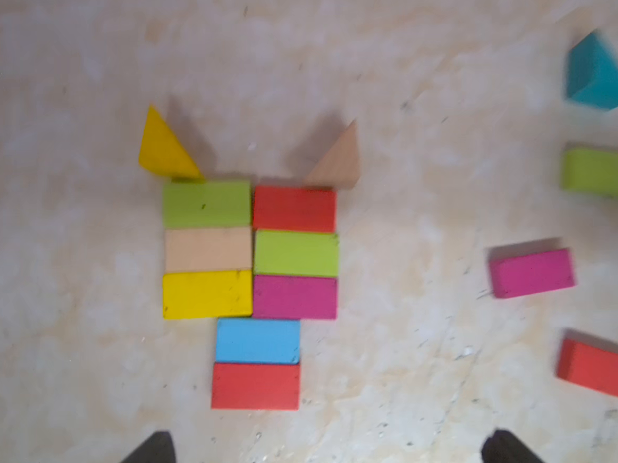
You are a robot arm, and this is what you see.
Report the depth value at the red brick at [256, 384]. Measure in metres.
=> 0.247 m
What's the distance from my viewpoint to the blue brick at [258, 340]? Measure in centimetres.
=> 25.0 cm
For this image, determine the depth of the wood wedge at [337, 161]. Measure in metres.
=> 0.247 m
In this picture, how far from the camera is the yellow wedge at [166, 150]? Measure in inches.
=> 9.3 in
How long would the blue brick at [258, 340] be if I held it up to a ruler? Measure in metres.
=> 0.058 m
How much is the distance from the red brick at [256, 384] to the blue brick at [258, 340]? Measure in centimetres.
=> 2.8 cm
